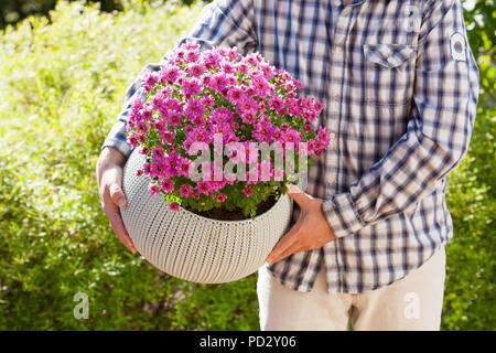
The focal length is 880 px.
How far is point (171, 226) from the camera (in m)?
1.566
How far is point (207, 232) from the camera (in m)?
1.557
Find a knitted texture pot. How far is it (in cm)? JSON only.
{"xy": [197, 235], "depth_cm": 155.9}
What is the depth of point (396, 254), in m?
1.750
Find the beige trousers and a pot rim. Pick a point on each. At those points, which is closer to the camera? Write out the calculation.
Beige trousers: pixel (356, 308), depth ≈ 184.4 cm
Pot rim: pixel (211, 220), depth ≈ 155.7 cm
Compare the depths: 155.7 < 184.4
Closer: pot rim
